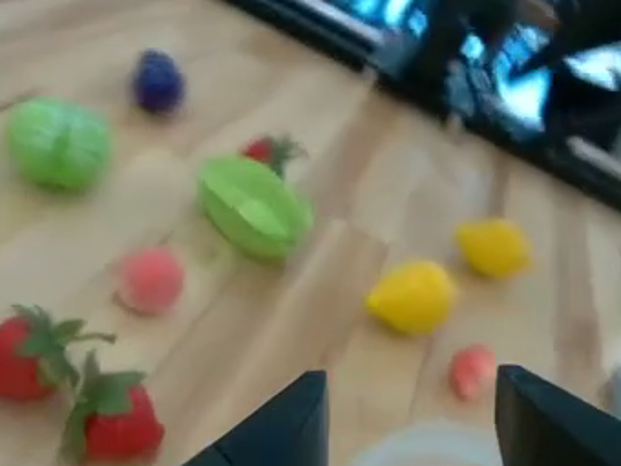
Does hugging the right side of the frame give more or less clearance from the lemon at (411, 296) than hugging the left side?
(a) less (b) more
a
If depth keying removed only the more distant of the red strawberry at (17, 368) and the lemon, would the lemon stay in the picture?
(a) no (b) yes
a
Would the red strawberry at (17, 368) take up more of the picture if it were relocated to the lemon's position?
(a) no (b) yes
a
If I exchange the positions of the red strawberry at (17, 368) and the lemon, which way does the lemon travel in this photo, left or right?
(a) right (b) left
b
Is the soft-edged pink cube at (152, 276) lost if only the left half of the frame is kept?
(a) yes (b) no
b
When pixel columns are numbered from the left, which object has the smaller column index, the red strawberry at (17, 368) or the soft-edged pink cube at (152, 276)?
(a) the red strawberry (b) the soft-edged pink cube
a
